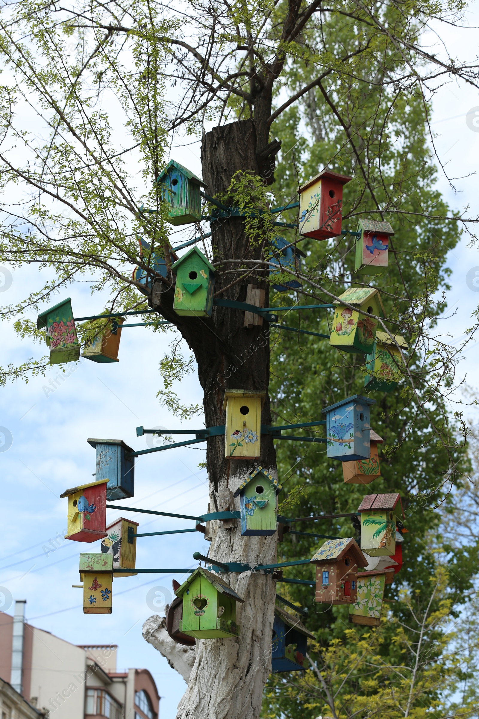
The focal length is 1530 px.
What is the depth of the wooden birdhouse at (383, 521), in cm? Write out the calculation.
Opposite edges: (380, 493), (380, 556)
Real span ≈ 38.8 cm
Apparent span = 556 - 493 = 63 px
Distance = focal length × real span / apparent span = 1530 × 38.8 / 63 = 942.3 cm
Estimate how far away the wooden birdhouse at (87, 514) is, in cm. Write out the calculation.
Opposite edges: (84, 484), (84, 542)
Real span ≈ 33.2 cm
Apparent span = 542 - 484 = 58 px
Distance = focal length × real span / apparent span = 1530 × 33.2 / 58 = 875.8 cm
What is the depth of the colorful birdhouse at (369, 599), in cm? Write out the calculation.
Opposite edges: (369, 575), (363, 625)
Real span ≈ 30.9 cm
Apparent span = √((369 - 363)² + (625 - 575)²) = 50 px
Distance = focal length × real span / apparent span = 1530 × 30.9 / 50 = 945.5 cm
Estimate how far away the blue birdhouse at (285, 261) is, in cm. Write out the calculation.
Opposite edges: (284, 238), (279, 291)
Real span ≈ 37.4 cm
Apparent span = √((284 - 279)² + (291 - 238)²) = 53 px
Distance = focal length × real span / apparent span = 1530 × 37.4 / 53 = 1079.7 cm
